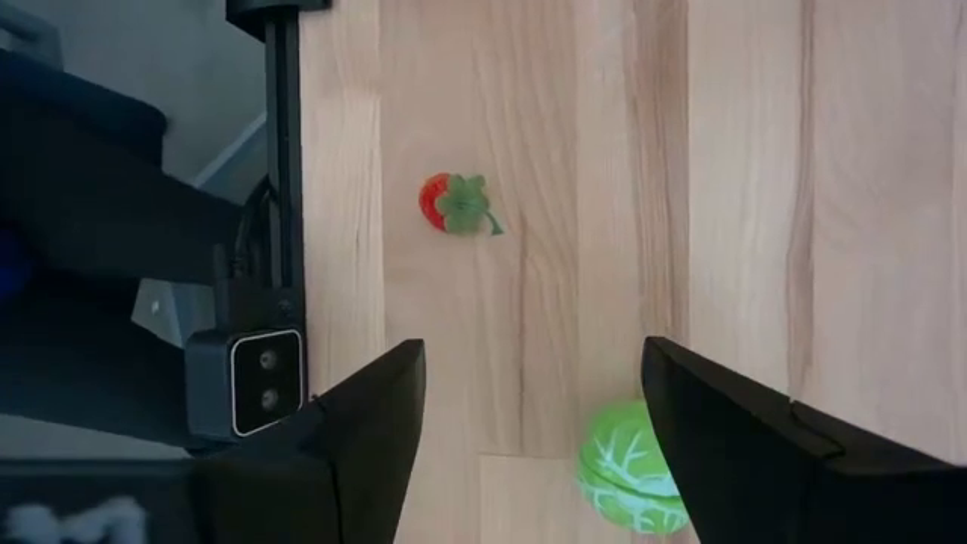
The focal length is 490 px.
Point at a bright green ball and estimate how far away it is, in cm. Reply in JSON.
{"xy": [626, 482], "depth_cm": 17.6}
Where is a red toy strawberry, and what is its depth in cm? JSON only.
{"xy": [455, 203], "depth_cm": 21.2}
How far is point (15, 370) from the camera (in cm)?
42.0
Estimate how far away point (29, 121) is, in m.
0.477
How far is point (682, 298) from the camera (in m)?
0.207
